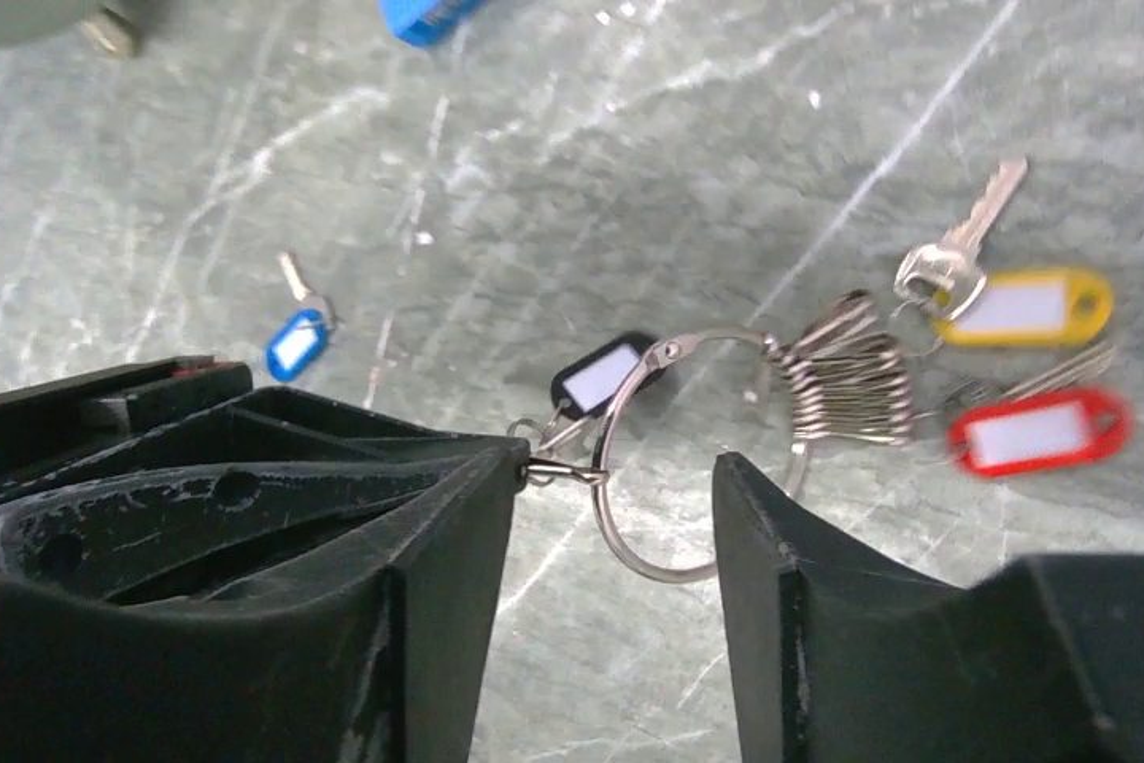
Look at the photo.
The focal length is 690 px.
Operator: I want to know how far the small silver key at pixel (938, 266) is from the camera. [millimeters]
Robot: 220 millimeters
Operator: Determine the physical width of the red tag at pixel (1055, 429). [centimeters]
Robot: 2.3 centimeters
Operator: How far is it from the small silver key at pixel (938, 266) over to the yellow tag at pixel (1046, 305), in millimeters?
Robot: 33 millimeters
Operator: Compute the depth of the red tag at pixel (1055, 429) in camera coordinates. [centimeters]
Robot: 20.7 centimeters
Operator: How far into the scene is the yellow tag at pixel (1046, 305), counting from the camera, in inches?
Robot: 8.1 inches
